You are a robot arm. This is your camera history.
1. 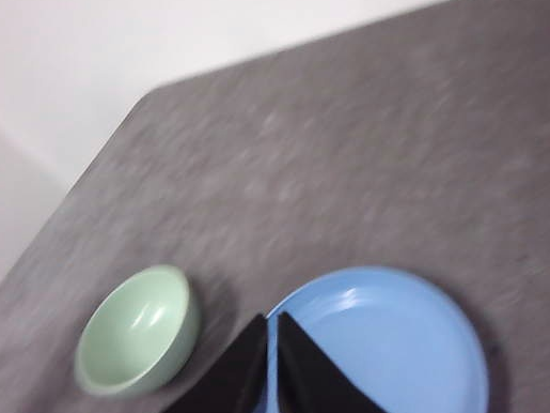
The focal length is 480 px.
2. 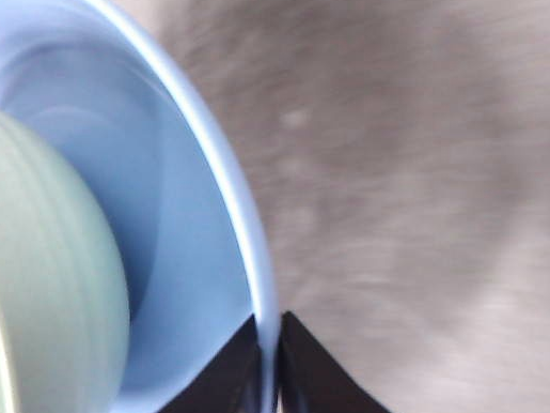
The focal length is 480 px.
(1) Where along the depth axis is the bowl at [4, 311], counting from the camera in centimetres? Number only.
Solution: 10.2
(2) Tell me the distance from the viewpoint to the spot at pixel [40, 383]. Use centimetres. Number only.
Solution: 10.4
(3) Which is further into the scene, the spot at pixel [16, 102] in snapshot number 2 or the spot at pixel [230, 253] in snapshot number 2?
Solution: spot at pixel [16, 102] in snapshot number 2
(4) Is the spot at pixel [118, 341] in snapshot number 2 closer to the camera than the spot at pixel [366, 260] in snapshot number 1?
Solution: yep
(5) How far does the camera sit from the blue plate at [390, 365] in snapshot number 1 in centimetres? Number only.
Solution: 37.2
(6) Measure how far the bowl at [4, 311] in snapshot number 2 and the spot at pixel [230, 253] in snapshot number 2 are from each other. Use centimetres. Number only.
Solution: 5.6
